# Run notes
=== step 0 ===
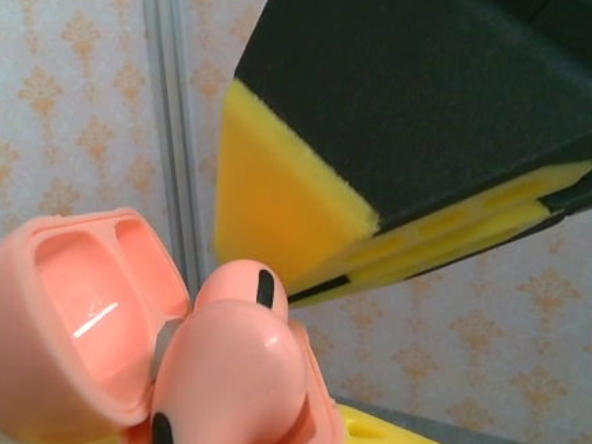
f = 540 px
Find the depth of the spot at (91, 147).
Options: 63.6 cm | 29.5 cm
63.6 cm
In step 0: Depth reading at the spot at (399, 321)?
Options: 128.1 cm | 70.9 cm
70.9 cm
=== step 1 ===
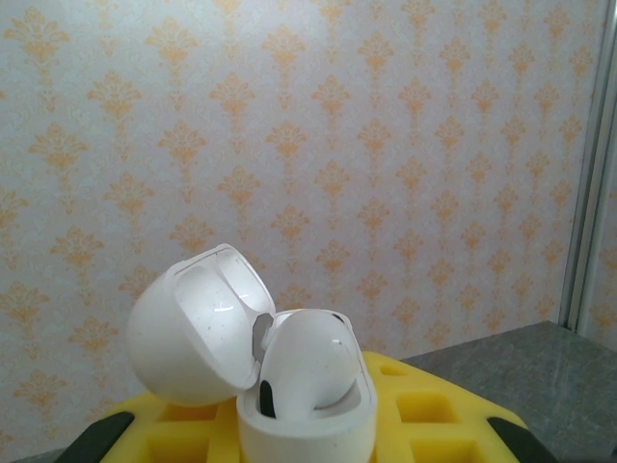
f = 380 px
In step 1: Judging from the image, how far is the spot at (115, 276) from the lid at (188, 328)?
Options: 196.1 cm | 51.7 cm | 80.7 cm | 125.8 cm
51.7 cm
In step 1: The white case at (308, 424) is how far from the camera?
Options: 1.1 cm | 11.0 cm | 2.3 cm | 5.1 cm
5.1 cm
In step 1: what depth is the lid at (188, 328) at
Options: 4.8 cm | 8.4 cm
4.8 cm
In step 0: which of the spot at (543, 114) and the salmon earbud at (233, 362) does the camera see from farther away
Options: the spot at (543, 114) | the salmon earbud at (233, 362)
the spot at (543, 114)
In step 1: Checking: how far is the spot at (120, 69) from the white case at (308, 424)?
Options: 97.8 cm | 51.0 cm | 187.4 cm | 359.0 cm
51.0 cm
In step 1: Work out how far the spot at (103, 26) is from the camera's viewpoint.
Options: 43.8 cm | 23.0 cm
43.8 cm
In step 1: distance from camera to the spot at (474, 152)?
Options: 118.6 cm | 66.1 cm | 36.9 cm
66.1 cm
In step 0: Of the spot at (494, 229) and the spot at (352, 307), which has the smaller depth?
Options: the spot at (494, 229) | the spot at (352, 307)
the spot at (494, 229)
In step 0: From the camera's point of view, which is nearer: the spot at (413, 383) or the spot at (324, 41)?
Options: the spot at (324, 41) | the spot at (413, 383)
the spot at (324, 41)
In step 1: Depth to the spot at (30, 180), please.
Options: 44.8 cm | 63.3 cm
44.8 cm
